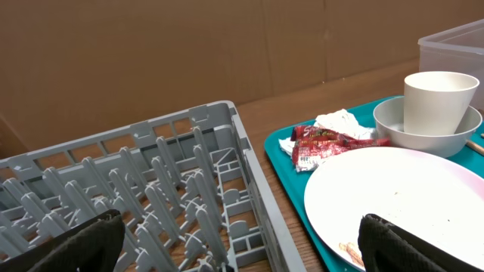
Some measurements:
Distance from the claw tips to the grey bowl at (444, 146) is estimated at 320 millimeters.
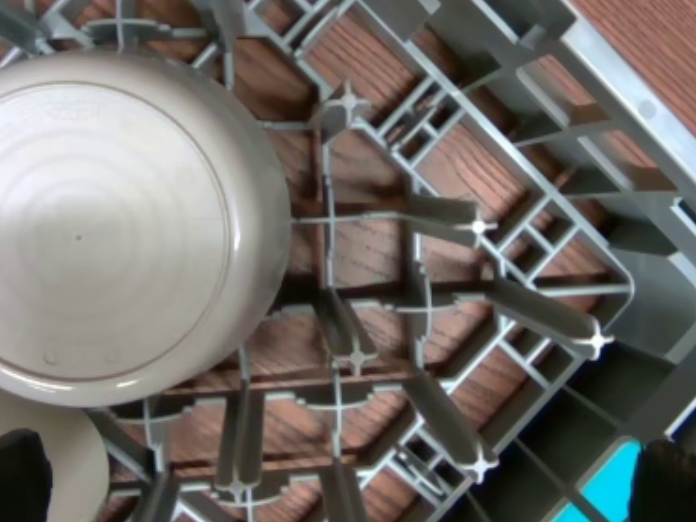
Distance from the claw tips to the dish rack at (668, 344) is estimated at 191 millimeters.
